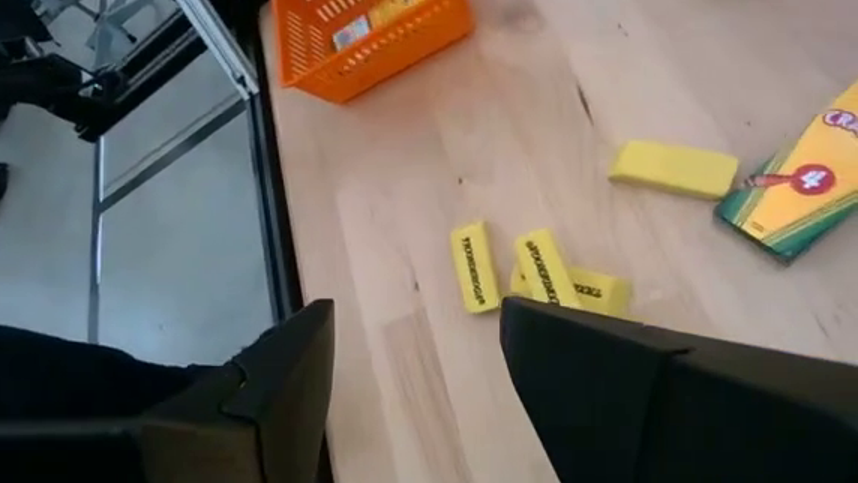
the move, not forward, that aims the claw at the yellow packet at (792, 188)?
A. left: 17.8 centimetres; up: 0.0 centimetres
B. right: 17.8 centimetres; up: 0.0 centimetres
B
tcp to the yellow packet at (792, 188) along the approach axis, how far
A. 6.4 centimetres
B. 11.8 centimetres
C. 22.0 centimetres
B
